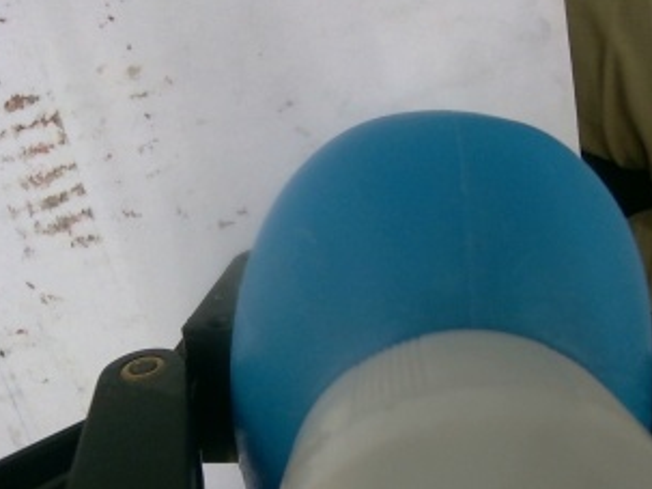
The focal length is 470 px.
1. How far into the scene is point (231, 98), counting from the camera? A rough figure will do.
21 centimetres
2. I want to know how far point (108, 91) is from point (532, 244). A rough figure will do.
20 centimetres
3. I'm trying to figure out if point (618, 52) or point (123, 80) is closer to the camera. Which?
Point (123, 80)
4. As seen in the photo, which lies farther from the camera: point (532, 244) or point (108, 91)?
Point (108, 91)
5. Is point (285, 362) more remote from the camera than point (341, 20)? Answer yes or no.
No
6. What distance separates point (285, 362) from point (123, 80)? A rough figure will do.
18 centimetres
